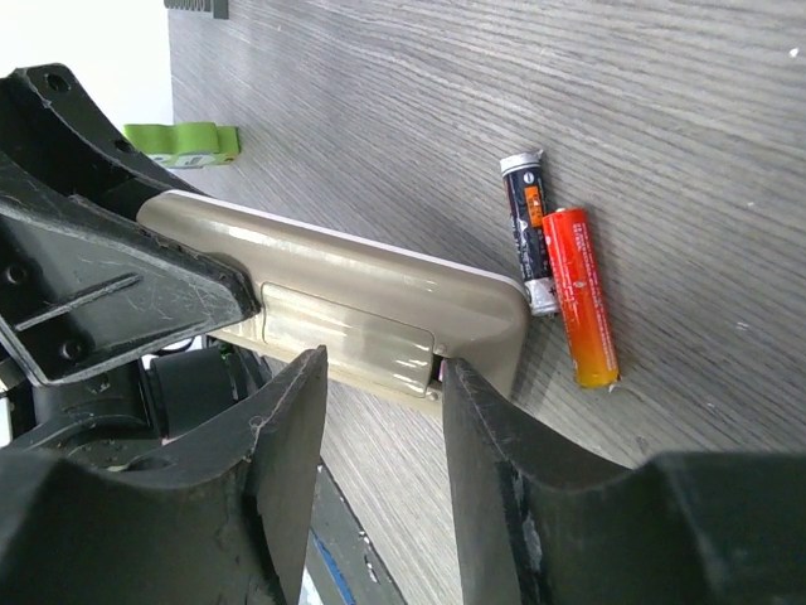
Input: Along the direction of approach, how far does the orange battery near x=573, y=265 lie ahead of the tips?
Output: 0.7 centimetres
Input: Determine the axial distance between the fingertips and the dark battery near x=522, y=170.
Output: 3.3 centimetres
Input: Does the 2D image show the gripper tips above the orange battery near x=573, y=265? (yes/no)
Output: no
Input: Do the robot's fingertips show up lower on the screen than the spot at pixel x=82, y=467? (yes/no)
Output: no
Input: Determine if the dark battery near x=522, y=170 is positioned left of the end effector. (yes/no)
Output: no
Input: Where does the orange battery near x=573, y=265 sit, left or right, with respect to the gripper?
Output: right
